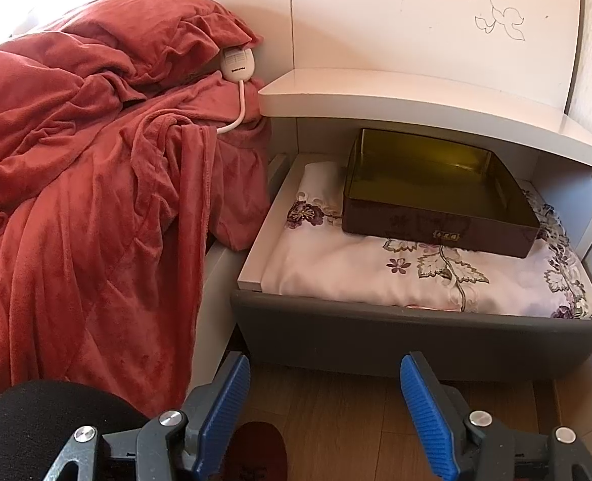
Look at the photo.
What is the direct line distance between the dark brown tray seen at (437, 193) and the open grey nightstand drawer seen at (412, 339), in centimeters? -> 29.9
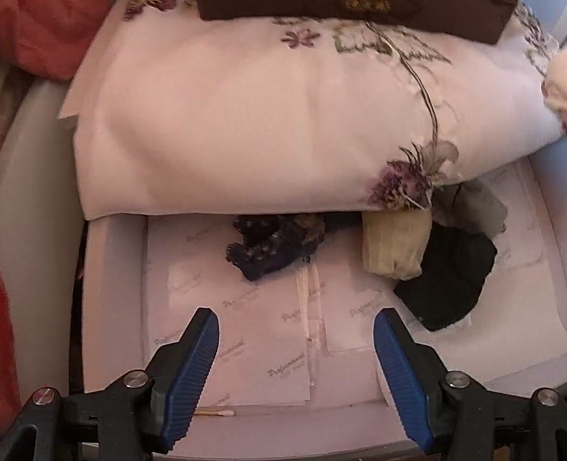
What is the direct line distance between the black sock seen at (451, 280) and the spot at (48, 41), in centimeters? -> 39.6
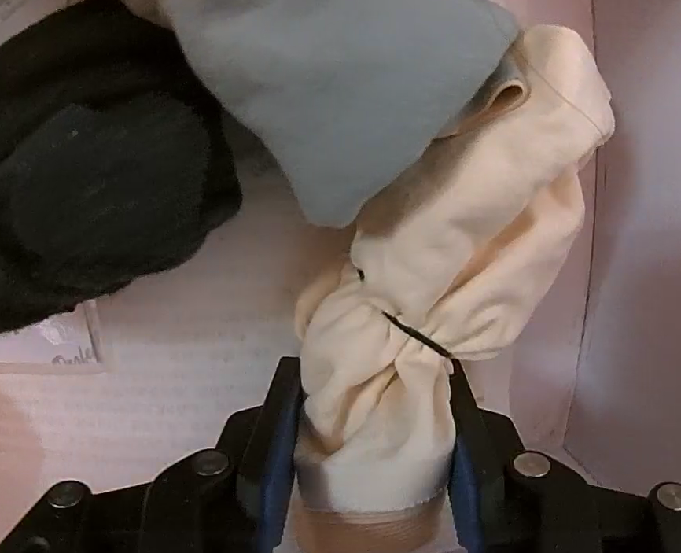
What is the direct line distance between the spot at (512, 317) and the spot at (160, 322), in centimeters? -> 10.1
